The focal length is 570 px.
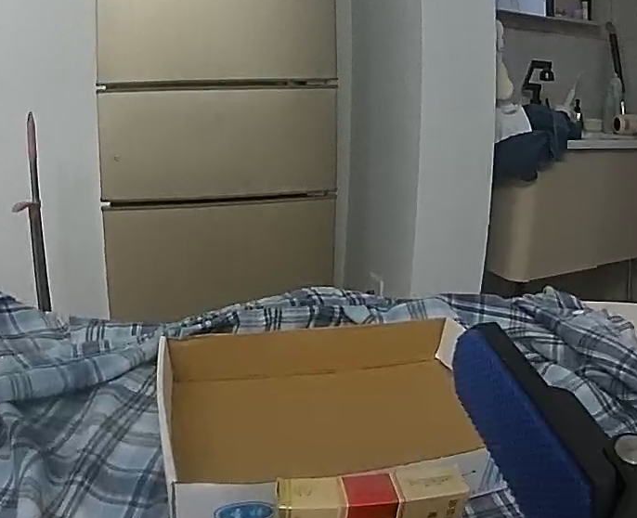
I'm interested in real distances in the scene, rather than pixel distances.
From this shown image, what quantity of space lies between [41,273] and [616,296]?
2.177 m

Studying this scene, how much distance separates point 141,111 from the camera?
1.100 meters

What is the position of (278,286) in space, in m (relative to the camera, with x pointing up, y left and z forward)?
(-0.063, 0.091, 1.309)

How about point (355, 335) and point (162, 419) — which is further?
point (355, 335)

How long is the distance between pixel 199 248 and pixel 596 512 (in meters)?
1.196

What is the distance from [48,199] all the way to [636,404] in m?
1.591

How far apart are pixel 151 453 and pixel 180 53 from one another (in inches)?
37.07

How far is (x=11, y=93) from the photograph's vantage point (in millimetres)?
1425

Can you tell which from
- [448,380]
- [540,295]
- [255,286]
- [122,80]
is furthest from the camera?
[255,286]

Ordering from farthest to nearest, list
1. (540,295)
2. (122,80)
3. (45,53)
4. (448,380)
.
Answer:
(45,53)
(122,80)
(540,295)
(448,380)

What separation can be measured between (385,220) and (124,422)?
1328mm

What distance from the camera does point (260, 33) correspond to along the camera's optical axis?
113.1 centimetres

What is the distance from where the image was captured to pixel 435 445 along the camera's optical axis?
14.53 inches

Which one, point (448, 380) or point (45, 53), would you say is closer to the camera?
point (448, 380)

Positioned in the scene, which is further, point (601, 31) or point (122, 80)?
point (601, 31)

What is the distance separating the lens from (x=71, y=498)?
28.4 cm

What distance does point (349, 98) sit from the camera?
70.14 inches

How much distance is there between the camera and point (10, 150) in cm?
147.2

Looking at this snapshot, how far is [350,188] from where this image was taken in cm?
185.6

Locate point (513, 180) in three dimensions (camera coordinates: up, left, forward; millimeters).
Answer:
(204, -564, 1559)

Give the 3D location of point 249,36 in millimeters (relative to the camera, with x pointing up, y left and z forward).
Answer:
(464, 138, 1126)

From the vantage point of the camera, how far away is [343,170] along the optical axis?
6.083 ft

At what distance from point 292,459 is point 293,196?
952 millimetres
